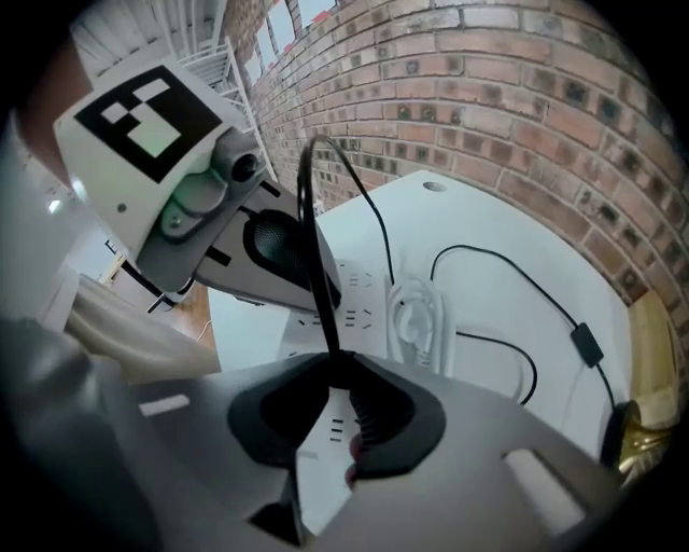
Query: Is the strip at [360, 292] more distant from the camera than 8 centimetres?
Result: Yes
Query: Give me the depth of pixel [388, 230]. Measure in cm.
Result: 25.3 centimetres
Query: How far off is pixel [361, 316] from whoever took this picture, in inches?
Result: 5.4 inches
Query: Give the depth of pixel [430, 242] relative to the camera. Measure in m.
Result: 0.224 metres
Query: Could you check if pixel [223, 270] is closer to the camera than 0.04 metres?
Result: No
